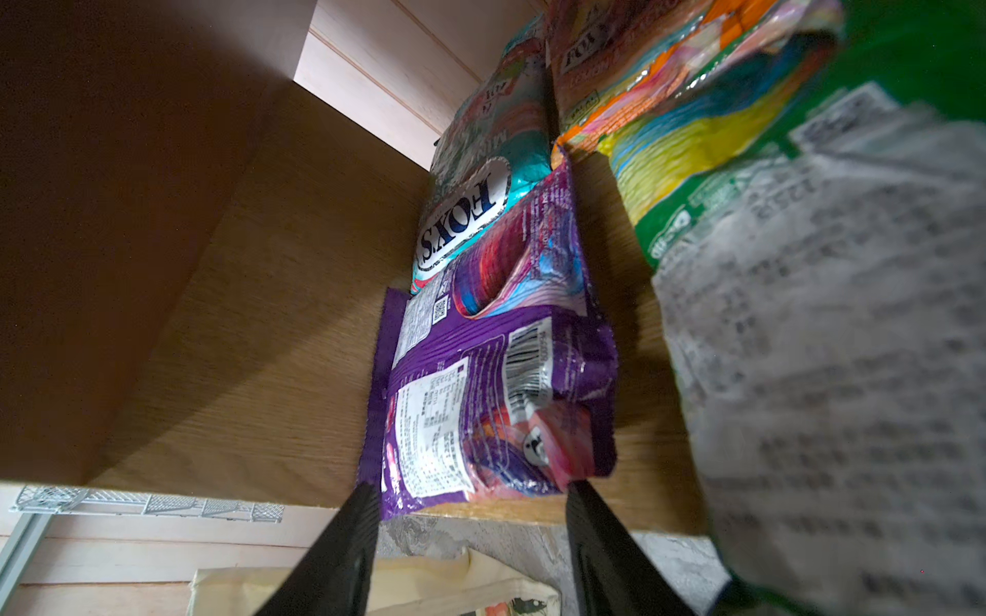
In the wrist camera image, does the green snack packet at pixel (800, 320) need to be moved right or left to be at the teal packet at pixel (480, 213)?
Left.
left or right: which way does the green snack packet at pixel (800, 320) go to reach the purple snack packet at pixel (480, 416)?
Left.
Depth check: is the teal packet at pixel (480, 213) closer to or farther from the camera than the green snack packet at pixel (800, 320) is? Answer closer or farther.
Farther.
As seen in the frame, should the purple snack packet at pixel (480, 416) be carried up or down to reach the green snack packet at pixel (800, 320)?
Up.
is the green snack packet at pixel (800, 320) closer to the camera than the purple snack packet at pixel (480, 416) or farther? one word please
Closer.
